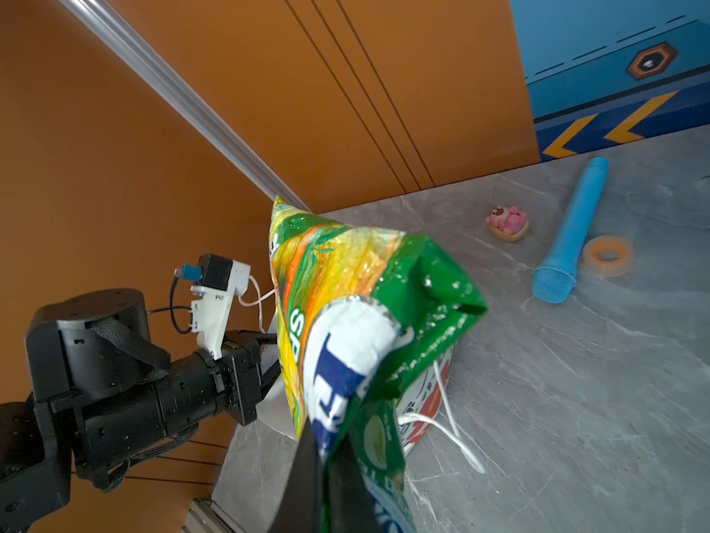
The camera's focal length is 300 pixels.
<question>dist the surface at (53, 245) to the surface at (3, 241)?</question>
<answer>That's roughly 61 mm.</answer>
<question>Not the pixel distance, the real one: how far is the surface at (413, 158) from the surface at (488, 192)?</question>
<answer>They're about 168 mm apart.</answer>
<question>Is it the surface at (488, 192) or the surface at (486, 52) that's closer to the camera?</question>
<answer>The surface at (486, 52) is nearer.</answer>
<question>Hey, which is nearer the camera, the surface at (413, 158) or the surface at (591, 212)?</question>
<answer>The surface at (591, 212) is the nearer one.</answer>
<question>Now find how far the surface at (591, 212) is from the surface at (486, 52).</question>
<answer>Straight line: 270 mm.</answer>
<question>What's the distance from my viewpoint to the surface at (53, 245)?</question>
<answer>That's 467 mm.</answer>
